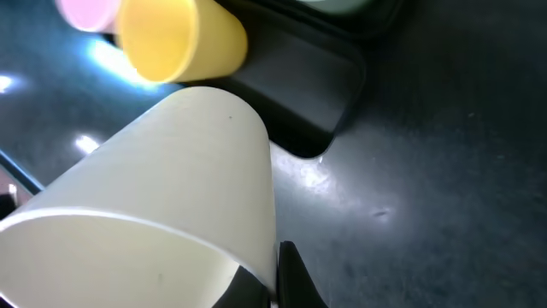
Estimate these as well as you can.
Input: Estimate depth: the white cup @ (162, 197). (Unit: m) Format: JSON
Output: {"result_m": 0.068}
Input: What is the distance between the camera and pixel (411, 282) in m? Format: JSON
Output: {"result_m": 0.255}
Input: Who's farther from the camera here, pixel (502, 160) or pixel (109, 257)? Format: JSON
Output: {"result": "pixel (502, 160)"}
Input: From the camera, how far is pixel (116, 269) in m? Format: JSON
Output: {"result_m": 0.107}
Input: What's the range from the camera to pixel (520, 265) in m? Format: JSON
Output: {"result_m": 0.218}
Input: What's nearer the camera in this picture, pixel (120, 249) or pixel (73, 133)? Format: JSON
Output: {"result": "pixel (120, 249)"}
